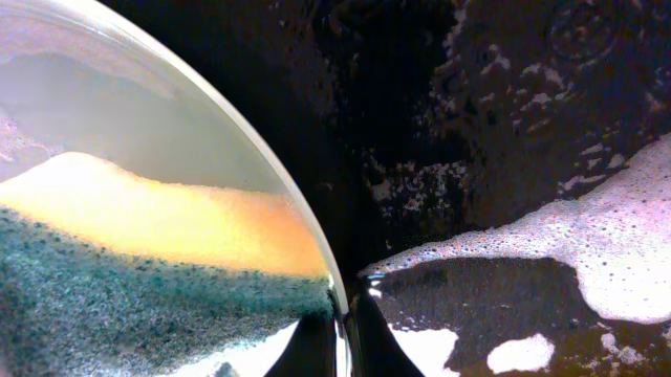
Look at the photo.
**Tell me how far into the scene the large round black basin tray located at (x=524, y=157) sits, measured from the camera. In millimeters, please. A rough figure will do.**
81 millimeters

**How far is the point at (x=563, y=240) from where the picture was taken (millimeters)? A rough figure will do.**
89 millimeters

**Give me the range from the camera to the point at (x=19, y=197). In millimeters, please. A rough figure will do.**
98 millimeters

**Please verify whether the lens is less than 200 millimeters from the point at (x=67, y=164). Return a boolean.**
True

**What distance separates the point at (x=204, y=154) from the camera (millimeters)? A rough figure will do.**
85 millimeters

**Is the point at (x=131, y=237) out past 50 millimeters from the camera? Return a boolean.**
True

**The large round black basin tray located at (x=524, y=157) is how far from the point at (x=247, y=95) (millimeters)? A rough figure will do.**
68 millimeters

